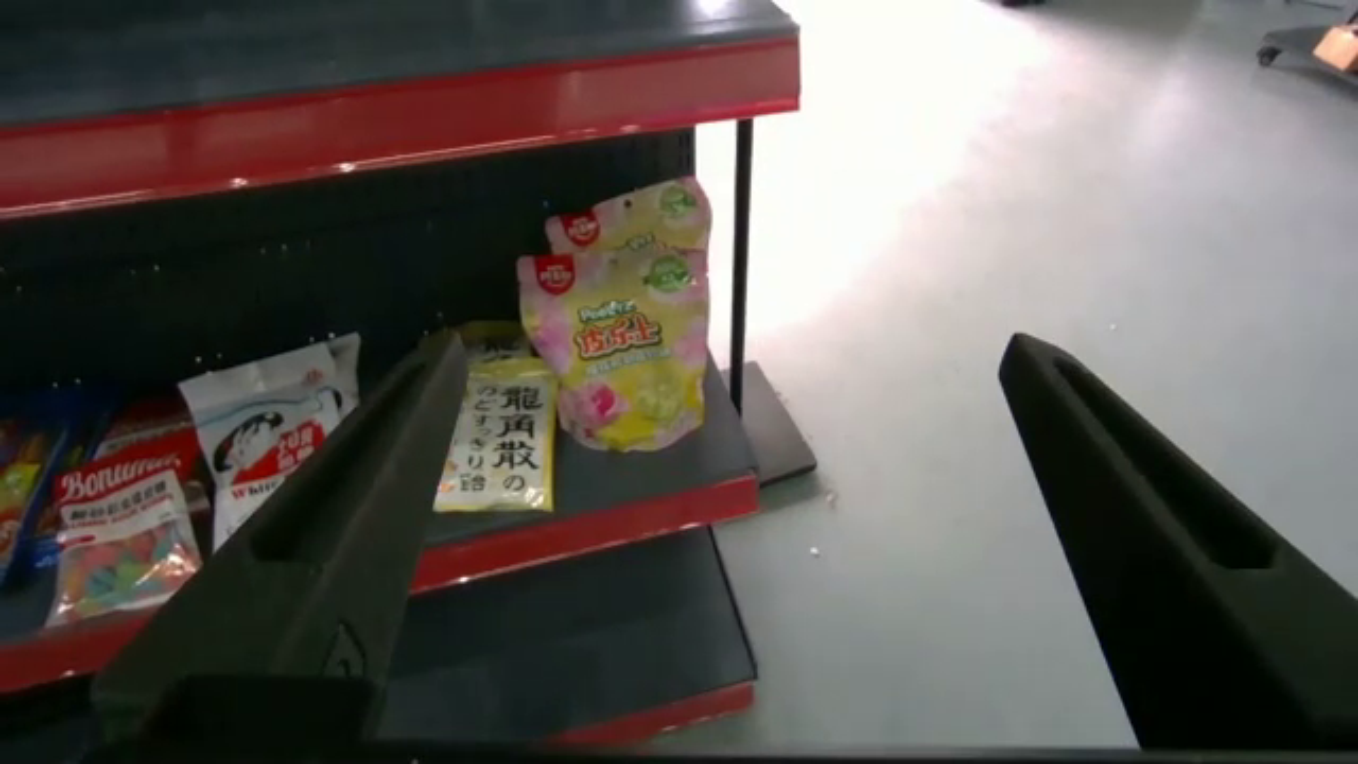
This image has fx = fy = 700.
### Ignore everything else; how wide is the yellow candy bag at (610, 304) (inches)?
approximately 6.2 in

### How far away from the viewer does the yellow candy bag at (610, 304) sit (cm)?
approximately 64.0 cm

